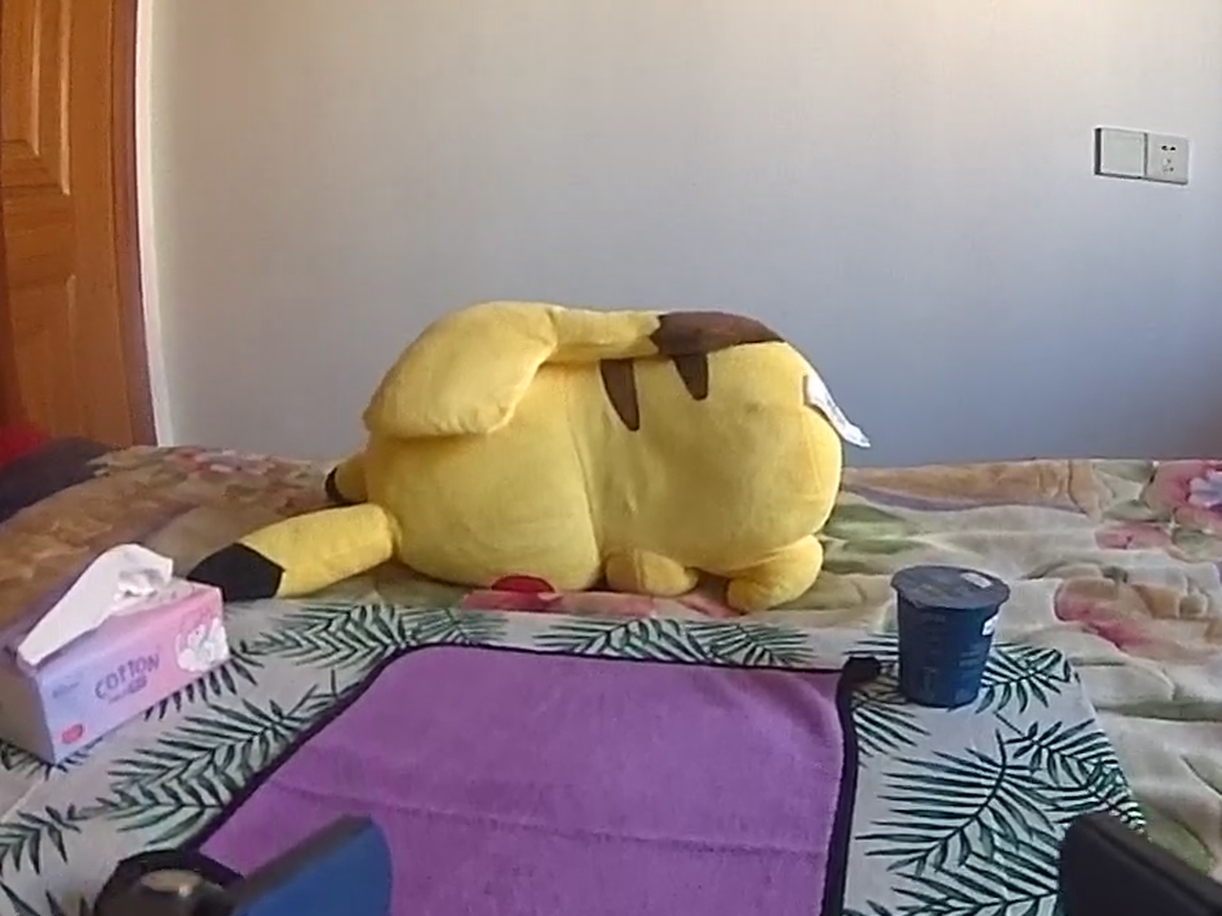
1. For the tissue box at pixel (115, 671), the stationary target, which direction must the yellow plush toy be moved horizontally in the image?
left
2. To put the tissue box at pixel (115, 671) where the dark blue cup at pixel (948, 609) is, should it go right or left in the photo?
right
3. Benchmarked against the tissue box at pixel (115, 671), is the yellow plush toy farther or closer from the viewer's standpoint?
farther
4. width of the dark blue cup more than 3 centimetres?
yes
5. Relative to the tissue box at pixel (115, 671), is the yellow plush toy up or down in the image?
up
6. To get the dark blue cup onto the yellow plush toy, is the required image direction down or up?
up
